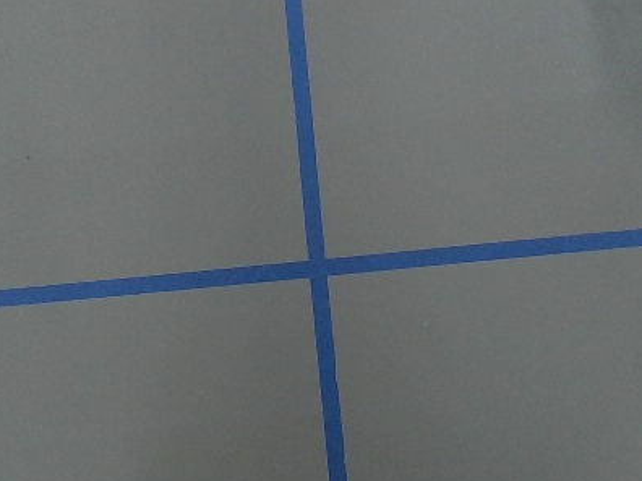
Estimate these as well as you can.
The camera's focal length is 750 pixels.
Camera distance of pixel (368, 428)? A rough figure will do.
Roughly 42 centimeters.
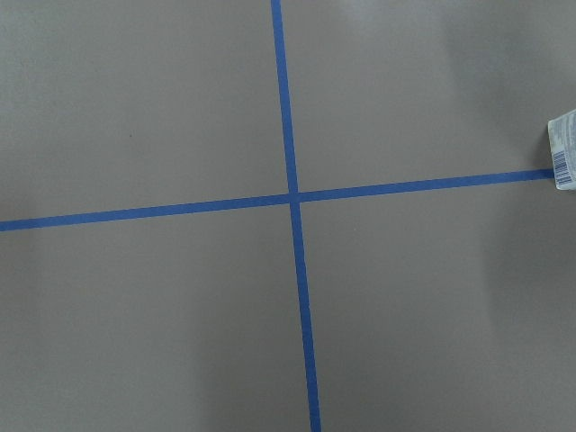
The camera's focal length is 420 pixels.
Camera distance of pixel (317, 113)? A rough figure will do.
Roughly 43 centimeters.
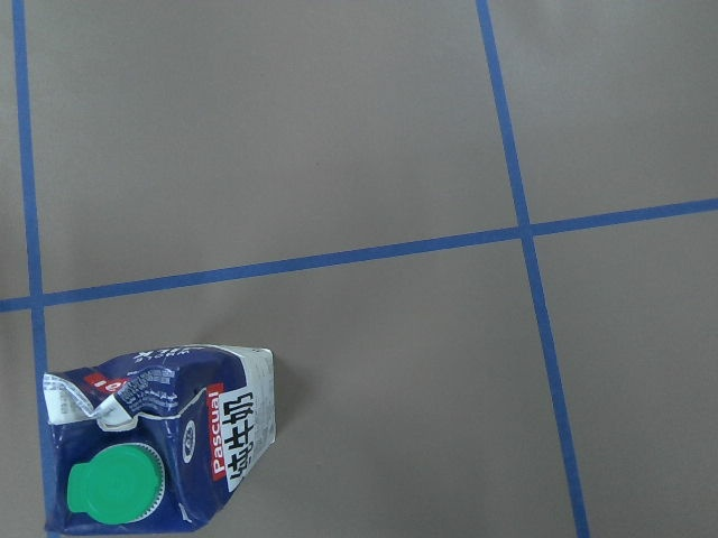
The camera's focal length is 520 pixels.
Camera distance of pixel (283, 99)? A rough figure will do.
Roughly 44 centimeters.
